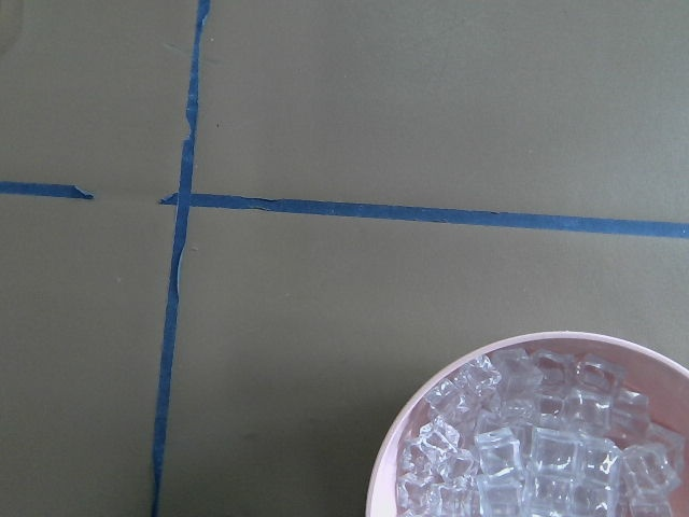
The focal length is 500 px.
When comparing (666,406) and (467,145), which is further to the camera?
(467,145)

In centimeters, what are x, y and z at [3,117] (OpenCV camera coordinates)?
(-27.8, -11.3, 40.2)

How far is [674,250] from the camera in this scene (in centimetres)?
33.7

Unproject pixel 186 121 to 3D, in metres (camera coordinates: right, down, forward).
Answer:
(-0.122, -0.104, 0.383)

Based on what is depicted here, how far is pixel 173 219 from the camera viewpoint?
0.382m

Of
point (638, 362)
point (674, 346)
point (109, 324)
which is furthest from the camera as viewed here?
point (109, 324)

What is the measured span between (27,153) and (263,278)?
219 millimetres

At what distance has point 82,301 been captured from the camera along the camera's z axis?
388 mm

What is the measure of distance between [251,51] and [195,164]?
3.78 inches

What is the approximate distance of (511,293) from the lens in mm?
349

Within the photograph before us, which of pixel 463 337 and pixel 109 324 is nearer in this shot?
pixel 463 337

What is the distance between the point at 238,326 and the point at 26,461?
0.202 meters

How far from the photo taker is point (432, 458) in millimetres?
301

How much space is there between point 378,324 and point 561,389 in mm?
126

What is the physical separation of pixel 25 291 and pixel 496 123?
15.13 inches

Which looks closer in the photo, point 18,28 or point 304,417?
point 304,417

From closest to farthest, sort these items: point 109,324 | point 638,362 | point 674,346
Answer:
point 638,362 → point 674,346 → point 109,324

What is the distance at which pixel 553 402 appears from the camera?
29.3 cm

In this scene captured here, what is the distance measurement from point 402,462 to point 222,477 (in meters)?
0.145

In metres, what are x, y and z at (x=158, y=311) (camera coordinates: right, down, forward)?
(-0.143, 0.042, 0.380)

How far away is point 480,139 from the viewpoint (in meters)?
0.356

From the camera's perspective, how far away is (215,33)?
0.383m

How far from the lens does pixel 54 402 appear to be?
1.271 feet
